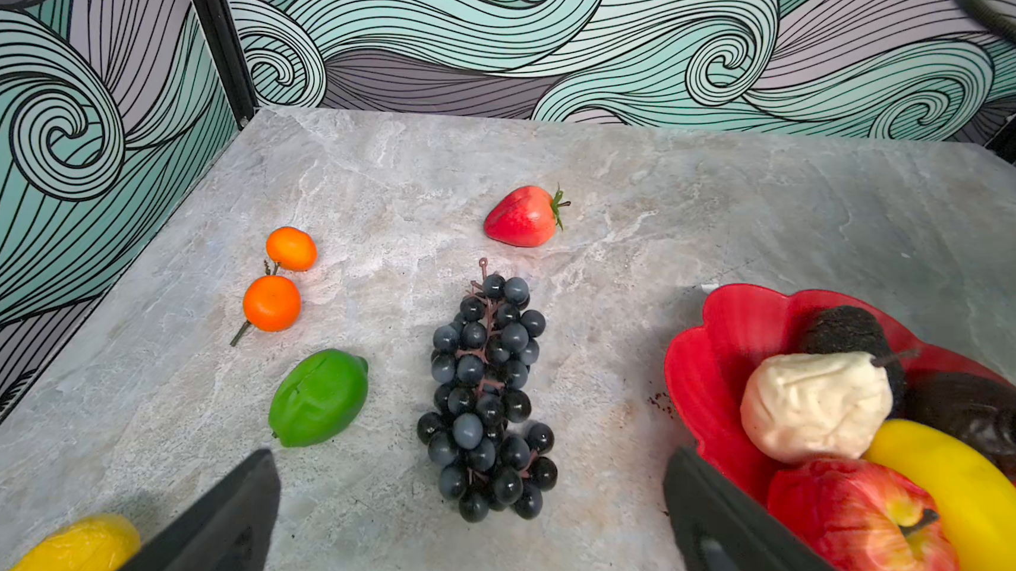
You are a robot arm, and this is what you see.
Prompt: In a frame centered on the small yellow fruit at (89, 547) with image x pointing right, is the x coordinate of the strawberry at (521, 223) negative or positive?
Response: positive

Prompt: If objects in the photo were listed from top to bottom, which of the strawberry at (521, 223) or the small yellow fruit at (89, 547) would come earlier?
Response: the strawberry

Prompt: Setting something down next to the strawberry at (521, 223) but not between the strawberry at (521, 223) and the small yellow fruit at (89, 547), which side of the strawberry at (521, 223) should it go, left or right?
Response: right

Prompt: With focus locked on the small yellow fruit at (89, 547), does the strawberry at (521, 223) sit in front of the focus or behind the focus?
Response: behind the focus

